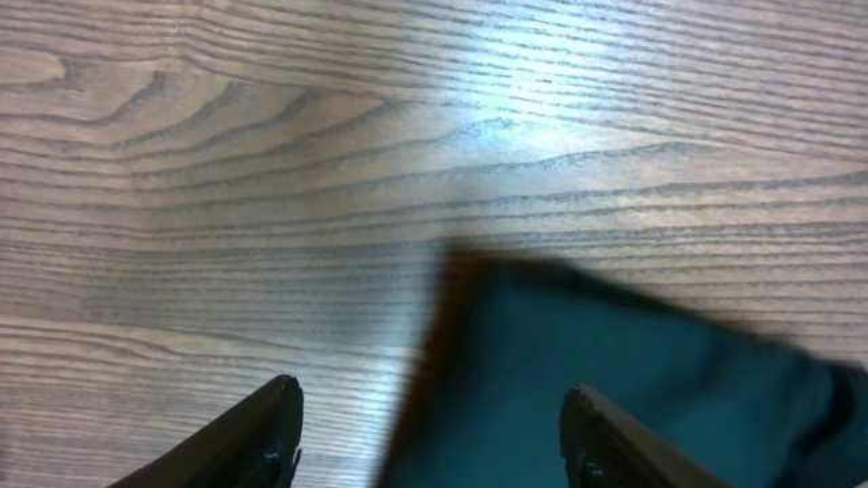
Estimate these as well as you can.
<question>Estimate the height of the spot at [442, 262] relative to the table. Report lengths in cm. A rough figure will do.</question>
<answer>0 centimeters</answer>
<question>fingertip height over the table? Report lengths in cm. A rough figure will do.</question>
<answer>12 centimeters</answer>
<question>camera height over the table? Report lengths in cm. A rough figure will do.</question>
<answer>20 centimeters</answer>
